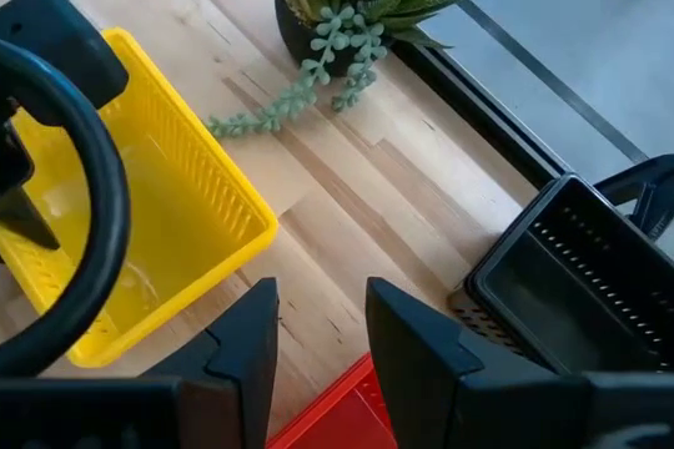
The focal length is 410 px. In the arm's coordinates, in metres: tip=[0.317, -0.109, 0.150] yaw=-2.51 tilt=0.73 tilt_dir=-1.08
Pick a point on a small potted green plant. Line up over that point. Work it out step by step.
Small potted green plant: at (350, 36)
Spot straight below the gripper: (271, 344)
Gap right in the picture ≈ 0.044 m
Gap up in the picture ≈ 0.199 m
Picture right, in the arm's axes = (cos(yaw), sin(yaw)) = (cos(-2.51), sin(-2.51)) = (-0.807, -0.590)
Picture up, in the arm's axes = (-sin(yaw), cos(yaw)) = (0.590, -0.807)
Move = gap right * picture right + gap up * picture up = 0.044 * (-0.807, -0.590) + 0.199 * (0.590, -0.807) = (0.082, -0.187) m
New position = tip + move = (0.317, -0.109) + (0.082, -0.187) = (0.399, -0.296) m
Distance to move = sqrt(0.082^2 + (-0.187)^2) = 0.204 m
Lined up before the move (within 0.02 m)? 0.204 >= 0.02, so no
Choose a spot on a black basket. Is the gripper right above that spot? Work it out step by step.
Black basket: at (563, 281)
Spot straight below the gripper: (271, 344)
Gap right in the picture ≈ 0.216 m
Gap up in the picture ≈ 0.048 m
Picture right, in the arm's axes = (cos(yaw), sin(yaw)) = (cos(-2.51), sin(-2.51)) = (-0.807, -0.590)
Picture up, in the arm's axes = (-sin(yaw), cos(yaw)) = (0.590, -0.807)
Move = gap right * picture right + gap up * picture up = 0.216 * (-0.807, -0.590) + 0.048 * (0.590, -0.807) = (-0.146, -0.166) m
New position = tip + move = (0.317, -0.109) + (-0.146, -0.166) = (0.171, -0.275) m
Distance to move = sqrt((-0.146)^2 + (-0.166)^2) = 0.221 m
Lined up (within 0.02 m)? 0.221 >= 0.02, so no
